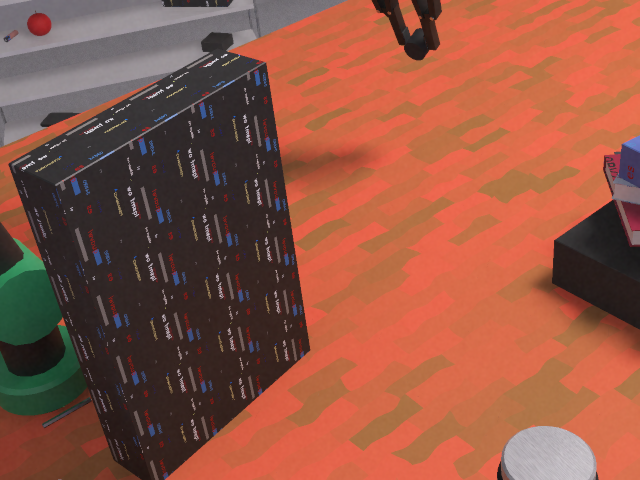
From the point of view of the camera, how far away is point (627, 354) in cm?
86.7

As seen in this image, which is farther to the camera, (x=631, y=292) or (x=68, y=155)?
(x=631, y=292)

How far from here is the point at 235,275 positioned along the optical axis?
79.0 centimetres

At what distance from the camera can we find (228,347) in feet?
2.672

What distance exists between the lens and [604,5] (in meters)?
1.504

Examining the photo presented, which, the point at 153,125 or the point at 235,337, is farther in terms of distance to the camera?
the point at 235,337

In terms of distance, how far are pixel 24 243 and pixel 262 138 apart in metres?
0.488

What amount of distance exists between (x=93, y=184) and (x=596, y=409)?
476mm

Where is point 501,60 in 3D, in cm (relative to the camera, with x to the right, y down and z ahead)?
(27.1, -26.8, 138.5)

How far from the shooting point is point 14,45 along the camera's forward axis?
249.7 cm

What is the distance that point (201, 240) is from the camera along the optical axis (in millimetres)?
743

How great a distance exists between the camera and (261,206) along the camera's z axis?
788 millimetres

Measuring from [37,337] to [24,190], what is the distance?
23.4cm

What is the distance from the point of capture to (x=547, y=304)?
0.936 meters

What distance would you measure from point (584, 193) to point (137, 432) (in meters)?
0.602

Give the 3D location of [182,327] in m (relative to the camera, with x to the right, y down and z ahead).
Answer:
(-0.112, 0.072, 0.759)

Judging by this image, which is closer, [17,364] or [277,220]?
[277,220]
